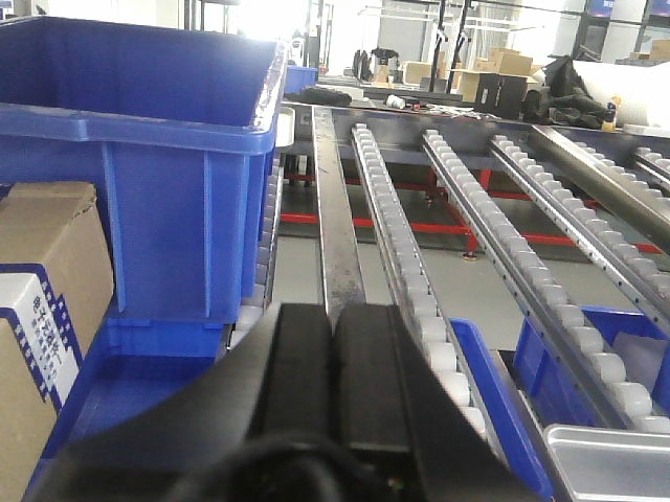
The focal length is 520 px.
Which of these is closer to the viewer: point 103,240 or point 239,238? -> point 103,240
Now find how far point 239,238 is from point 30,378. -> about 15.4cm
Measure how far point 103,240 and point 64,458 are from each other. -> about 27.6cm
